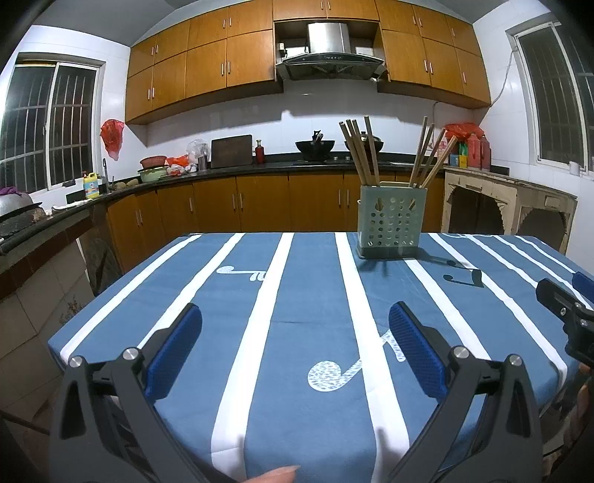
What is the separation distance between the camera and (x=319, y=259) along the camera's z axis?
0.441 m

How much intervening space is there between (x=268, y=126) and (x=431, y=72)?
5.194ft

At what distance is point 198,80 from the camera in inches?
57.74

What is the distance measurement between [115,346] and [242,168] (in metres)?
1.618

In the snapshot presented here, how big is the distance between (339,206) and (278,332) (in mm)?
1404

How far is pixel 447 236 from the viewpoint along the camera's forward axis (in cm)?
52.1

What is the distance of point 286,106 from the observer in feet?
6.054

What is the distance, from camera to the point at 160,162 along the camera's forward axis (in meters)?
1.903

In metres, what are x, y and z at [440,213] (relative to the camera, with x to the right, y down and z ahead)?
(1.104, -0.221, 1.498)

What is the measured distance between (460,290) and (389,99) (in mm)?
2099

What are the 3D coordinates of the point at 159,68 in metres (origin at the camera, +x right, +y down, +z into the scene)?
(-1.332, -1.680, 1.412)

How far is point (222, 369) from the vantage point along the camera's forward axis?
0.200 m

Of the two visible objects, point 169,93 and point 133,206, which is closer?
point 133,206

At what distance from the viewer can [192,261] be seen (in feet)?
1.470

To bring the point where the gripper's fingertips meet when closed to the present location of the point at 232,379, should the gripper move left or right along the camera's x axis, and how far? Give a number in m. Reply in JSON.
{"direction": "left", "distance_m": 0.063}

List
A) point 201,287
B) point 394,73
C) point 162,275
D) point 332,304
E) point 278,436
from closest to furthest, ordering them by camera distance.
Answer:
point 278,436 < point 332,304 < point 201,287 < point 162,275 < point 394,73

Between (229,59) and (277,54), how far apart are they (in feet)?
1.331

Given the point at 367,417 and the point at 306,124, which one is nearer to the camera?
the point at 367,417

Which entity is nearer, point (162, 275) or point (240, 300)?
point (240, 300)

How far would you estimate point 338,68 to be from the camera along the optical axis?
1.445 metres

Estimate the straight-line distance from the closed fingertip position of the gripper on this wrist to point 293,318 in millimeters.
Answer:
162

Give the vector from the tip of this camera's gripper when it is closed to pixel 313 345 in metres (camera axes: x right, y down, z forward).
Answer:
(0.019, 0.079, 0.104)

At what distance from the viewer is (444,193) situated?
1421 millimetres

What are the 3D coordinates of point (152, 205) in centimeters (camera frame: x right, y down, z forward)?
(-120.1, -30.7, 161.0)

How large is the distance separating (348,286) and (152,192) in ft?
6.148

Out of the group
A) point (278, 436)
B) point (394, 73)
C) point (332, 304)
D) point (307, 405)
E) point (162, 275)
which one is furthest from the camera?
point (394, 73)

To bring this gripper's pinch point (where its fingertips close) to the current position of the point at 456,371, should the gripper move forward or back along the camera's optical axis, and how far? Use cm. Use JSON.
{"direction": "back", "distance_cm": 7.5}
